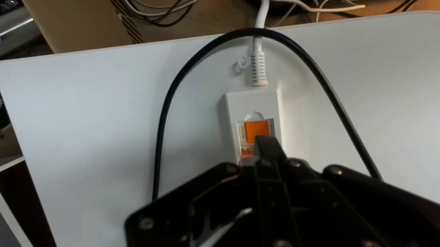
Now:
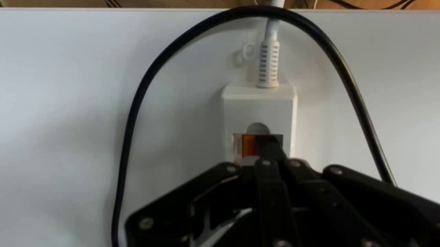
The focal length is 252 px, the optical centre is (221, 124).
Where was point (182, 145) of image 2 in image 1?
[201, 140]
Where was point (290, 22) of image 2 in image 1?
[270, 37]
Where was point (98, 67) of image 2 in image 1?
[134, 87]
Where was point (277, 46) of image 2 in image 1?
[262, 55]
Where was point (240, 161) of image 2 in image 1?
[245, 144]
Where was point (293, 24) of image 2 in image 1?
[272, 38]
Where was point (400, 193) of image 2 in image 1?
on the gripper
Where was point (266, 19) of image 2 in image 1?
[252, 37]
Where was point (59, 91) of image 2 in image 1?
[106, 108]
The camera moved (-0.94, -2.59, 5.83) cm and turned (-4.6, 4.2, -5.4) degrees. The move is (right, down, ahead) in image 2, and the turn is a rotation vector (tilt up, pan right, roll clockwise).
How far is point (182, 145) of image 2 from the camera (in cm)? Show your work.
In image 1: (201, 140)
Lens distortion: small
Corrected for the turn = (201, 140) rotated by (4.6, -4.2, 5.4) degrees = (182, 117)
Parallax in y = 117 - 145 = -28 px
Pixels from centre = 117 - 124 = -7 px
Depth = (focal length × move down - pixels from centre × move ahead) / parallax = (252 × (-2.59) - (-7) × 5.83) / (-28) = (-652.68 - (-40.81)) / (-28) = -611.87 / (-28) = 21.9 cm
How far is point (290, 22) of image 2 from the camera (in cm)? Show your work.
In image 1: (270, 37)
Lens distortion: small
Corrected for the turn = (270, 37) rotated by (4.6, -4.2, 5.4) degrees = (261, 19)
Parallax in x = 261 - 290 = -29 px
Pixels from centre = 261 - 221 = 40 px
Depth = (focal length × move right - pixels from centre × move ahead) / parallax = (252 × (-0.94) - 40 × 5.83) / (-29) = (-236.88 - 233.2) / (-29) = -470.08 / (-29) = 16.2 cm
